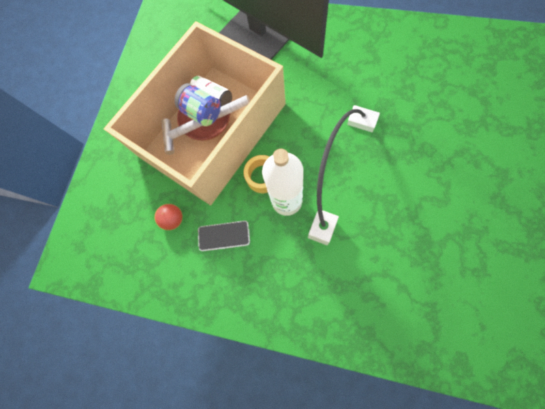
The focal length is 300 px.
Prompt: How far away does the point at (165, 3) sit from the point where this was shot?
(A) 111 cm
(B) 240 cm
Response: A

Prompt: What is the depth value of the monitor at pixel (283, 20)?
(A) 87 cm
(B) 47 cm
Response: A

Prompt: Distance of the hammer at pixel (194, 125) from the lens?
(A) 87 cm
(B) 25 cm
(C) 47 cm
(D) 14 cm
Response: A

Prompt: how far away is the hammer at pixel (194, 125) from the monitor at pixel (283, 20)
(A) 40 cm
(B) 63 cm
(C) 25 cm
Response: A

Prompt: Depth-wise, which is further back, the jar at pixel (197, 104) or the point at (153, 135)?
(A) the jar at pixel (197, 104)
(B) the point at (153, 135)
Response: B

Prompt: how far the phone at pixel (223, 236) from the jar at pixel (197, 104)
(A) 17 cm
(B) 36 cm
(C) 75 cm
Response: B

